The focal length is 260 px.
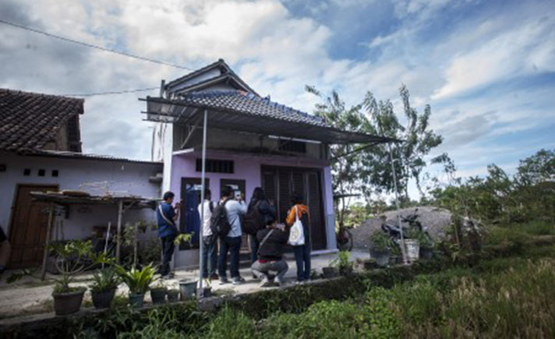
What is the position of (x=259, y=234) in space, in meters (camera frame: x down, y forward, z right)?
(1.25, 4.90, -0.34)

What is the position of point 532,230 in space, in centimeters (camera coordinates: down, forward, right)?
(232, 978, 974)

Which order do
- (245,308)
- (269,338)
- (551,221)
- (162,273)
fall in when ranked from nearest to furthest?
1. (269,338)
2. (245,308)
3. (162,273)
4. (551,221)

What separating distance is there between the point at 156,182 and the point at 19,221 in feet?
11.7

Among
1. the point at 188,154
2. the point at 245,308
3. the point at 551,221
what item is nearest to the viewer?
the point at 245,308

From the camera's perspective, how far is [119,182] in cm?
781

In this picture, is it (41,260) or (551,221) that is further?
(551,221)

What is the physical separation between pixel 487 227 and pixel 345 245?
498cm

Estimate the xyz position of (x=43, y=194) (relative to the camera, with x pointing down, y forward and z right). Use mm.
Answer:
(514, 5281, -4824)

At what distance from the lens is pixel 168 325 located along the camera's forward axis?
3611mm

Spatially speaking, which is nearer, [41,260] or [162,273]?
[162,273]

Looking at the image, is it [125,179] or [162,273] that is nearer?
[162,273]

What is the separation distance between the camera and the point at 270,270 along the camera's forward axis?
471cm

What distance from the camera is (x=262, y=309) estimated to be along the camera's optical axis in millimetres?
4285

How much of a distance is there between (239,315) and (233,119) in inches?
170

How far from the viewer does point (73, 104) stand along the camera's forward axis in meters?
10.6

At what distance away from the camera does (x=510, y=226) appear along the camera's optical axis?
34.8ft

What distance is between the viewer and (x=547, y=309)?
327 cm

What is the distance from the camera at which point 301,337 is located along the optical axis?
3117mm

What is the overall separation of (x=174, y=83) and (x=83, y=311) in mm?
7302

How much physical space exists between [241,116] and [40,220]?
6636mm

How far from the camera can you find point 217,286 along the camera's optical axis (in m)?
4.82

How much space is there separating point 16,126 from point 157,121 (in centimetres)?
484
